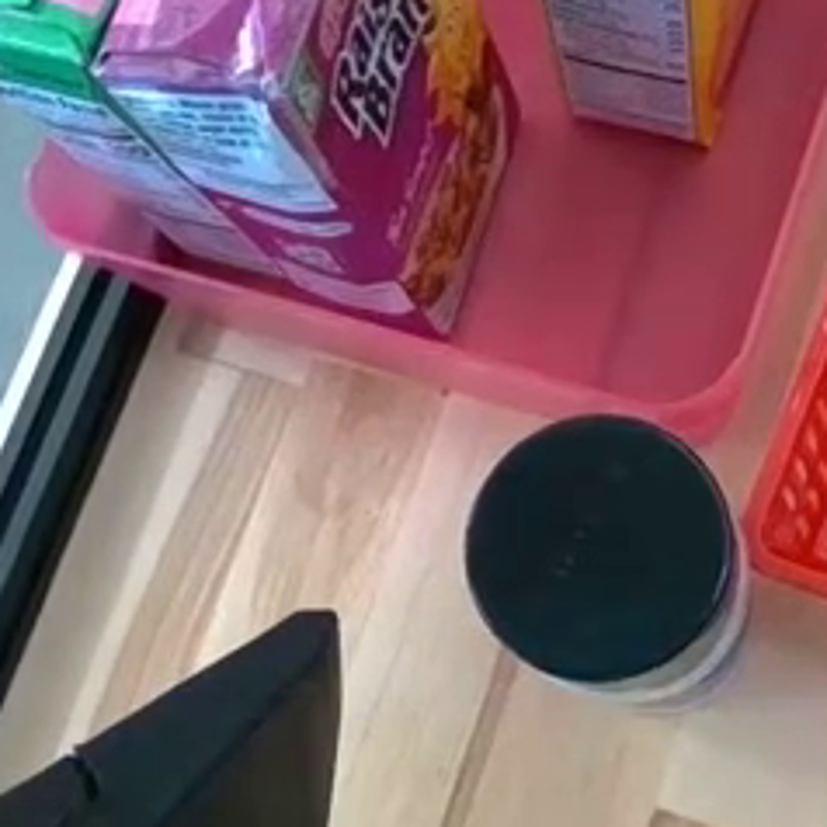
Please compute the straight-line distance between the black-lidded jar at (x=602, y=529) and the pink tray at (x=641, y=227).
A: 15.4 cm B: 10.4 cm
A
